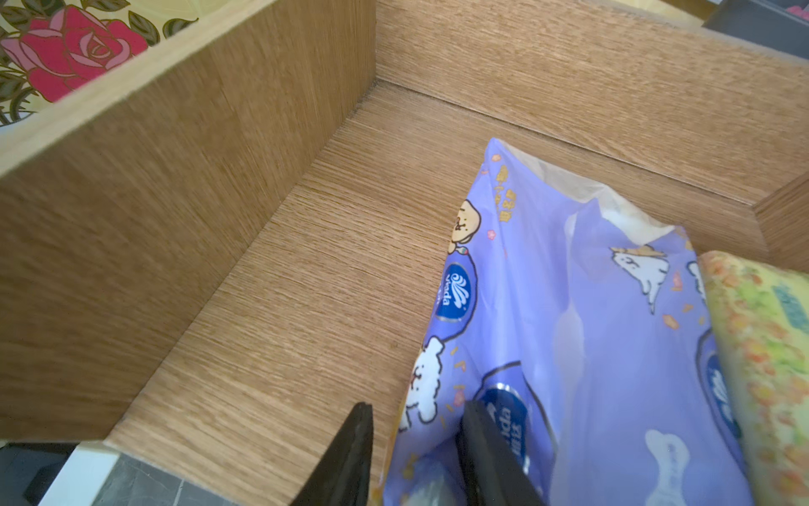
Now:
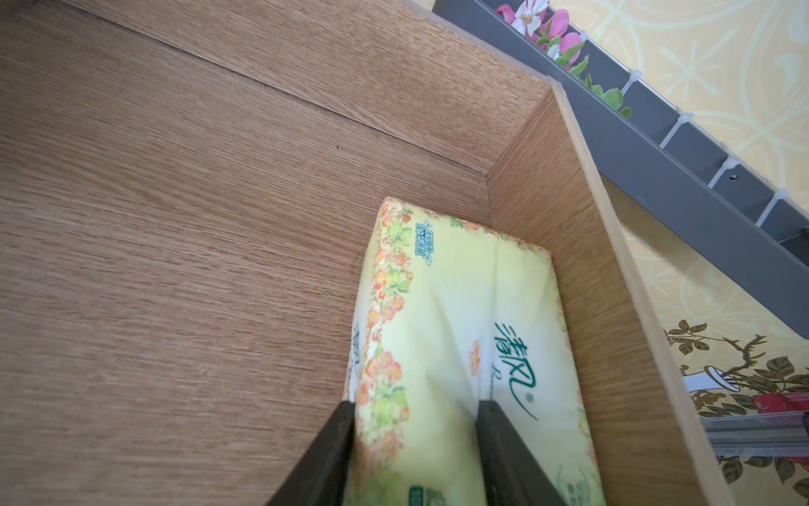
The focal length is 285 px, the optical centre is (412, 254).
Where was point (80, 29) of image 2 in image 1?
[403, 101]
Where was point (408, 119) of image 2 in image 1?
[667, 150]
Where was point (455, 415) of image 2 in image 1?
moved
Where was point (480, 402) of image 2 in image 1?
moved
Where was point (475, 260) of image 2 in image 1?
out of view
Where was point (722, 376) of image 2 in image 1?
out of view
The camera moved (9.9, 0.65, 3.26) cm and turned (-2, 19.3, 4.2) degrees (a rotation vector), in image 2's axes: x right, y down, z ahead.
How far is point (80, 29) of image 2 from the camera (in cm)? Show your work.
In image 1: (403, 101)
Lens distortion: small, but non-square pixels can throw off triangulation
Depth by eye ≈ 15.4 cm
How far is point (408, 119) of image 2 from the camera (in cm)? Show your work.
In image 1: (667, 150)
Lens distortion: small, but non-square pixels can throw off triangulation
Depth by eye ≈ 20.8 cm
